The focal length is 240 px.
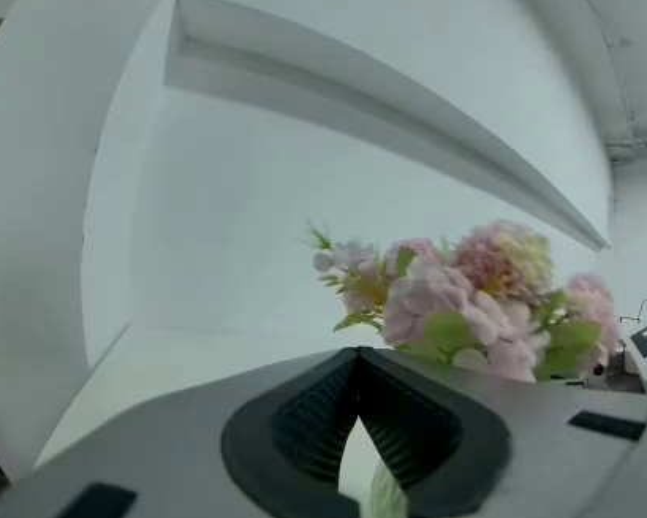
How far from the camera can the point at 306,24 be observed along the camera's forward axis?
37.2cm

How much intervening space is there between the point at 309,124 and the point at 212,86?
0.26 metres

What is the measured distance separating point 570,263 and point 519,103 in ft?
5.51

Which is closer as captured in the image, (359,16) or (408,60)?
(359,16)

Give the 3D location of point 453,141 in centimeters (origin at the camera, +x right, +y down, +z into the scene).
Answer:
(48.7, -44.1, 75.7)

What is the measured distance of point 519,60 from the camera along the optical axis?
680 millimetres

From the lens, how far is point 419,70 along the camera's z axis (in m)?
0.49

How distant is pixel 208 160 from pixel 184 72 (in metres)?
0.24

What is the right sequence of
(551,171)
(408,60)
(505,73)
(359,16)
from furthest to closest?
(551,171) > (505,73) > (408,60) > (359,16)

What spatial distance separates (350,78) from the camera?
540 millimetres

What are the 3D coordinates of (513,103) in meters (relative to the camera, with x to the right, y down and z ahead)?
(0.753, -0.614, 0.661)

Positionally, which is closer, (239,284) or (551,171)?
(239,284)

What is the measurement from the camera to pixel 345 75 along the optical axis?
53.2cm

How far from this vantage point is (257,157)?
0.54 m

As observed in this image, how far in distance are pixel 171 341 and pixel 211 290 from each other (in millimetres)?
156

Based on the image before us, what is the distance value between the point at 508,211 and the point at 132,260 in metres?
1.43

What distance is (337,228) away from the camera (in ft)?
2.10

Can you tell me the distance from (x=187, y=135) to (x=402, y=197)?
24.29 inches

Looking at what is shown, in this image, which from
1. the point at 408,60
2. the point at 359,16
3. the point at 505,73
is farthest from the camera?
the point at 505,73

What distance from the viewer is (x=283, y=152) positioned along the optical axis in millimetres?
562

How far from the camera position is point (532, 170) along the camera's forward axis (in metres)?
0.79

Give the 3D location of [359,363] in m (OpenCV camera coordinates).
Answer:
(0.015, 0.047, 0.102)

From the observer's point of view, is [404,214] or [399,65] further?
[404,214]
